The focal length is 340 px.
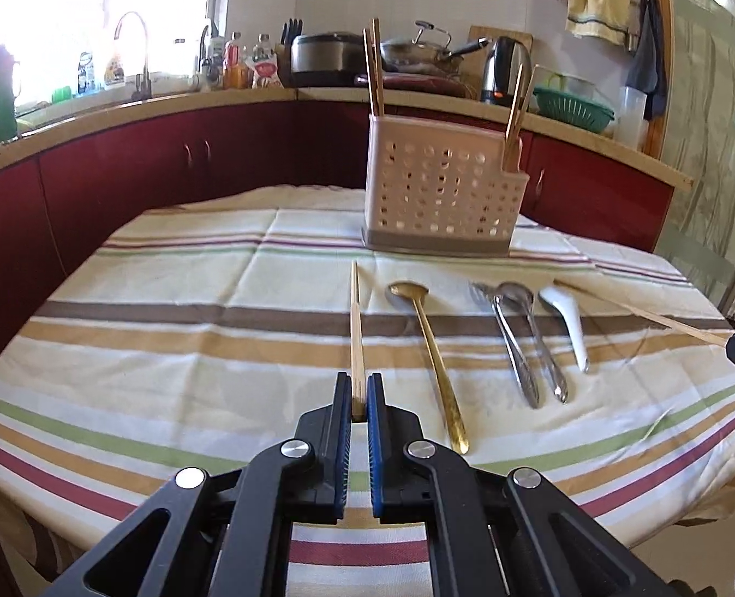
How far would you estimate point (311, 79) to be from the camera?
3.238ft

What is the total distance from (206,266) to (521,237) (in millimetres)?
424

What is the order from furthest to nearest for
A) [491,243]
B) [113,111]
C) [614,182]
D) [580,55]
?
1. [580,55]
2. [614,182]
3. [113,111]
4. [491,243]

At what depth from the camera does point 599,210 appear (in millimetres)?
642

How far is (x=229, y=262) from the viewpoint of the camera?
1.082ft

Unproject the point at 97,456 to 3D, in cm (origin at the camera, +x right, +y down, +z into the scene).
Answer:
(-16.3, 9.6, 13.7)

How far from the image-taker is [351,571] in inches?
4.59

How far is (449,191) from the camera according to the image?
336mm

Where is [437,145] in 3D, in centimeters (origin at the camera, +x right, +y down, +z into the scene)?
(7.0, -15.1, 30.6)

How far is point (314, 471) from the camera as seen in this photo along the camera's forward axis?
67 mm

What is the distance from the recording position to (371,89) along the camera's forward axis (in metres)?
0.320

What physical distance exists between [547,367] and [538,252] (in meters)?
0.239

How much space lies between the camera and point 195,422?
6.90 inches

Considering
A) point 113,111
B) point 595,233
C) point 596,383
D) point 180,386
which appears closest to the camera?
point 180,386

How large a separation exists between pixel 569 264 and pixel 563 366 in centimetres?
22.0

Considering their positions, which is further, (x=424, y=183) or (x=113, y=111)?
(x=113, y=111)

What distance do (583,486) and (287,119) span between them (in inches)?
42.96

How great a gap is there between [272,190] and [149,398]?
0.483 metres

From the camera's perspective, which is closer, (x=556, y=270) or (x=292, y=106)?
(x=556, y=270)

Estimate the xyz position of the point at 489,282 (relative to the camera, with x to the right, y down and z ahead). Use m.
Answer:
(0.129, -0.017, 0.339)

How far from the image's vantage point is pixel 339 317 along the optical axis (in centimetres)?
27.2

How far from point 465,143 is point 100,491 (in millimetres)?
408

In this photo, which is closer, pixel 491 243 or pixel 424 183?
pixel 424 183
